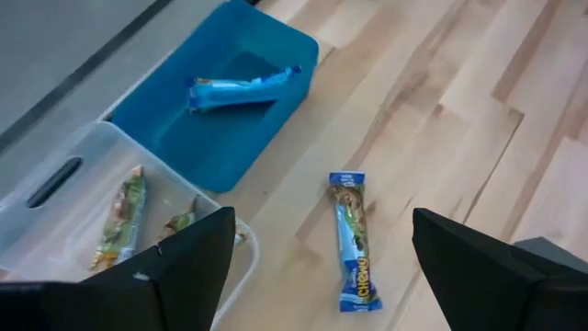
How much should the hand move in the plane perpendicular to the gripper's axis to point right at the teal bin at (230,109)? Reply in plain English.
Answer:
90 millimetres left and 0 millimetres up should do it.
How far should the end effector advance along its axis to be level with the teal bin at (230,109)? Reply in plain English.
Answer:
258 millimetres along the approach axis.
